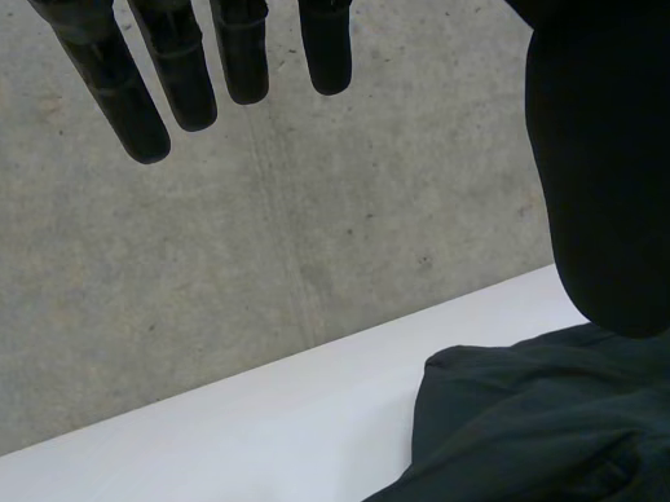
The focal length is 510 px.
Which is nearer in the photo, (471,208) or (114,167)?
(114,167)

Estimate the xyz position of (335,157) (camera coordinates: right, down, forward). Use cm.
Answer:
(0.1, -13.9, 75.4)

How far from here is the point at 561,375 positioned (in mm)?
399

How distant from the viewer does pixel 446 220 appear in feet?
2.703

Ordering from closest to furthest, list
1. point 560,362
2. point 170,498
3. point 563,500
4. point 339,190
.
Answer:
point 563,500, point 560,362, point 170,498, point 339,190

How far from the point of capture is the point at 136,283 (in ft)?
2.213

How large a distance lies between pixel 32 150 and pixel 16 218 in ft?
0.283

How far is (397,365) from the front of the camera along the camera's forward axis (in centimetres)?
63.4

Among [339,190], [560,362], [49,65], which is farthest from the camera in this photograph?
[339,190]

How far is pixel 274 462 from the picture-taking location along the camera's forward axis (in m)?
0.495

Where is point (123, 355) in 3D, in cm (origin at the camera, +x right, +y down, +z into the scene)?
(-28.3, 13.9, 67.6)

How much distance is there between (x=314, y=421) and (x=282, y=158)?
367mm

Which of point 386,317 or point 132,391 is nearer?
point 132,391

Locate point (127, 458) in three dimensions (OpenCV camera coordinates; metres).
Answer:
(-0.231, 0.231, 0.561)

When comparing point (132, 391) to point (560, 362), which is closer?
point (560, 362)

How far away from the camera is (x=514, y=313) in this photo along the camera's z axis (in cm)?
70.1

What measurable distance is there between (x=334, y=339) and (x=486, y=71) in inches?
19.67

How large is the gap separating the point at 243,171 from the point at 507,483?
53.5cm

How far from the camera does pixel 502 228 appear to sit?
2.822 ft

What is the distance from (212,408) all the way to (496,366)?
0.378 m

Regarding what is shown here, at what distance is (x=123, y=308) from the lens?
2.202ft

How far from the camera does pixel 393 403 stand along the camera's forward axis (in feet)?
1.793

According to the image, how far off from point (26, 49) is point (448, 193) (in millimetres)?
617
